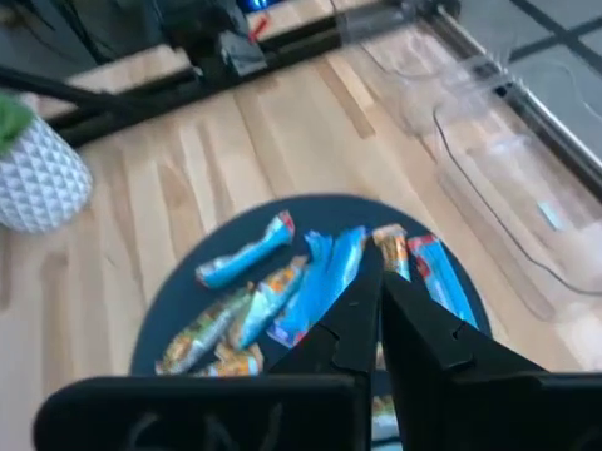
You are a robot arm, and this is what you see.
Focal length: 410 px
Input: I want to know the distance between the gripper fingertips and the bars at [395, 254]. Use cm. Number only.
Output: 33.7
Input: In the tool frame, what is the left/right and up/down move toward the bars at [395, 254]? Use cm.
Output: right: 4.3, then down: 13.4
